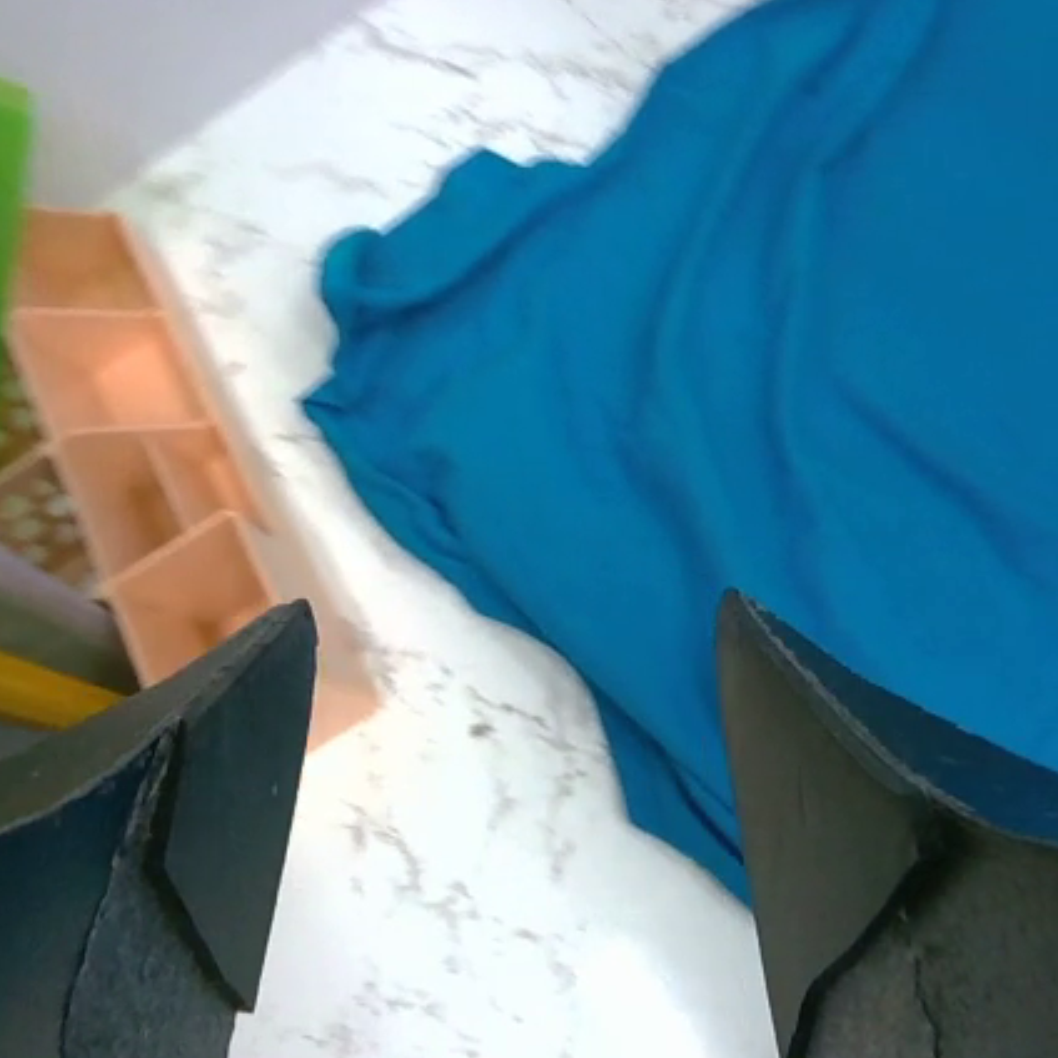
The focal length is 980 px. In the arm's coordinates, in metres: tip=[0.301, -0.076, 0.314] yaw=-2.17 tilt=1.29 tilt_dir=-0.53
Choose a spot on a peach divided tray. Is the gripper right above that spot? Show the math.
Peach divided tray: at (193, 545)
Spot straight below the gripper: (685, 808)
Offset right in the image ≈ -0.193 m
Offset up in the image ≈ 0.104 m
Image right, in the arm's axes = (cos(yaw), sin(yaw)) = (cos(-2.17), sin(-2.17)) = (-0.564, -0.826)
Image up, in the arm's axes = (-sin(yaw), cos(yaw)) = (0.826, -0.564)
Move = offset right · image right + offset up · image up = -0.193 · (-0.564, -0.826) + 0.104 · (0.826, -0.564) = (0.195, 0.101) m
Target = tip + move = (0.301, -0.076) + (0.195, 0.101) = (0.496, 0.025) m
Length of the move = √(0.195² + 0.101²) = 0.220 m
Lined up (within 0.02 m)? 0.220 ≥ 0.02, so no
